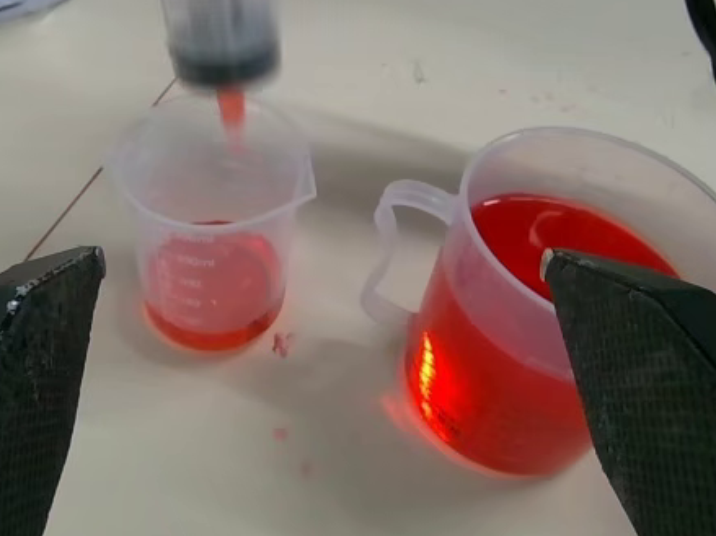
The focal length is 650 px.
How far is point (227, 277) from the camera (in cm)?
26.2
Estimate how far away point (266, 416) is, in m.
0.267
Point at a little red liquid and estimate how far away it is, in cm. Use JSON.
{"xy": [214, 285], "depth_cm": 26.3}
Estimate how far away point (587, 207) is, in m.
0.249
